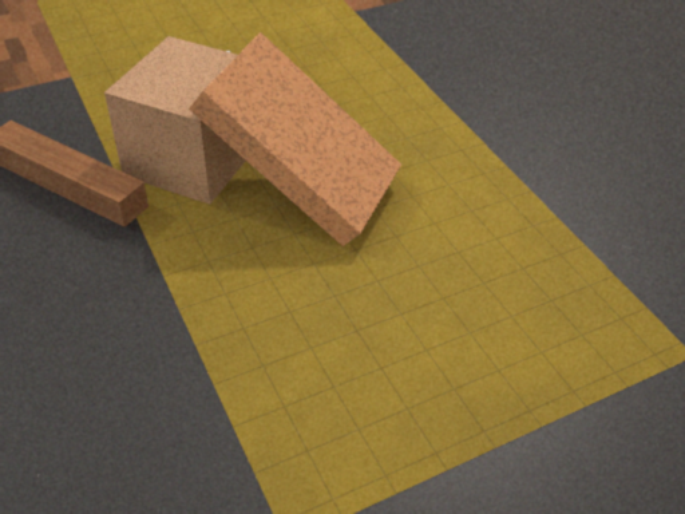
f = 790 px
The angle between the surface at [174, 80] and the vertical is 90°.
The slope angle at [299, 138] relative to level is 35°.
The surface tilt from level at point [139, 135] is 90°.
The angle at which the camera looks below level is 46°.
